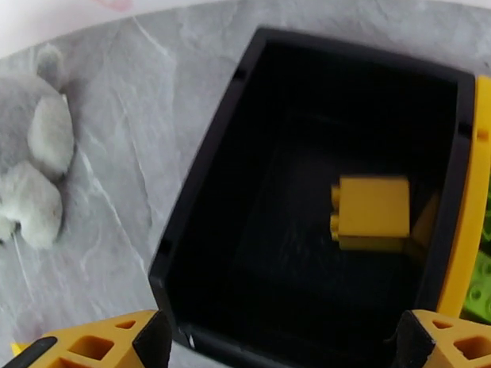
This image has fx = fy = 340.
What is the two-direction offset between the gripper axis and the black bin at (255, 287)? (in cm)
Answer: left 2 and down 7
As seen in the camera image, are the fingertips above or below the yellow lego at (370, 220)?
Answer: Below.
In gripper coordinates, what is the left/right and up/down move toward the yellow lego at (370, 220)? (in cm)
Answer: right 5 and down 2
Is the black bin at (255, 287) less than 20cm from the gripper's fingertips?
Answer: Yes.
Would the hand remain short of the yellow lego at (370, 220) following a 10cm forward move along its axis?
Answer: No.
